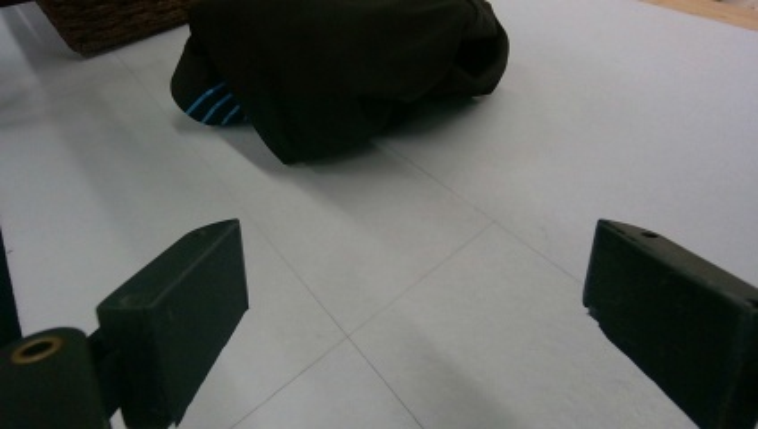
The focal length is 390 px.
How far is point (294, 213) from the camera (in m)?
0.214
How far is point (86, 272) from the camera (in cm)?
19.5
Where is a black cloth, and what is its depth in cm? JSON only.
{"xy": [319, 61], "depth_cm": 19.6}
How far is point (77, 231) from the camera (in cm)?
21.3
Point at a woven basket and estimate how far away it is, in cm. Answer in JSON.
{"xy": [99, 24], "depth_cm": 33.1}
